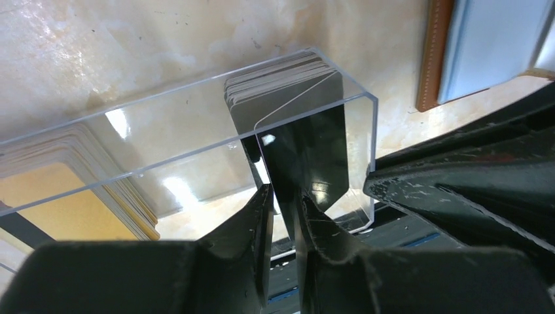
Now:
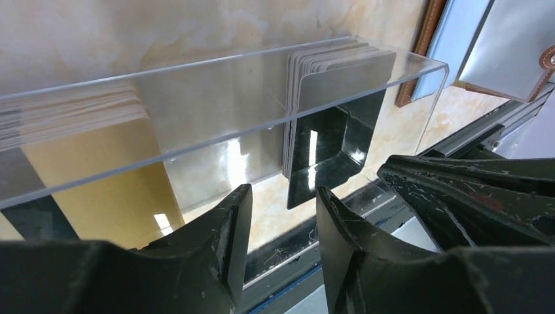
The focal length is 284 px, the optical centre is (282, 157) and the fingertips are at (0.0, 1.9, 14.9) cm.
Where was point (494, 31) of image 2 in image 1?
out of view
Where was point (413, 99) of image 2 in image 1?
[441, 102]
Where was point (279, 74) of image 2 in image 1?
[221, 100]
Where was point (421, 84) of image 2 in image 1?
[450, 83]
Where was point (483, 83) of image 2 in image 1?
out of view
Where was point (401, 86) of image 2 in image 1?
[418, 87]
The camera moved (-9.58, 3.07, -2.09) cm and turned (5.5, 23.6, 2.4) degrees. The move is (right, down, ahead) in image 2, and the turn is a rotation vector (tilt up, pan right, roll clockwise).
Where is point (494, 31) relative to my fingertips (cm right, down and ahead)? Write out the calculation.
Same point in image 1: out of view, so can't triangulate
Estimated depth ≈ 24.2 cm
Right of the camera ≈ 18.4 cm
Down from the camera ≈ -10.9 cm
Offset = (right, down, depth) - fingertips = (18.4, -10.9, 24.2) - (0.0, 1.9, 14.9) = (18.4, -12.8, 9.3) cm
Between the fingers? no
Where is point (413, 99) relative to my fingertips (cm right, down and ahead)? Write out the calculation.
Same point in image 1: (441, 102)
Lens distortion: small
Corrected for the turn = (441, 102) rotated by (-5.5, -23.6, -2.4) degrees = (307, 132)
Shift in x = 307 - 413 = -106 px
Pixels from centre = 307 - 282 = 25 px
Depth = (focal length * move right - pixels from centre * move ahead) / shift = (284 * (-9.58) - 25 * (-2.09)) / (-106) = (-2720.72 - (-52.25)) / (-106) = -2668.47 / (-106) = 25.2 cm
Right of the camera ≈ 11.8 cm
Down from the camera ≈ -5.1 cm
Offset = (right, down, depth) - fingertips = (11.8, -5.1, 25.2) - (0.0, 1.9, 14.9) = (11.8, -7.0, 10.3) cm
Between the fingers? no
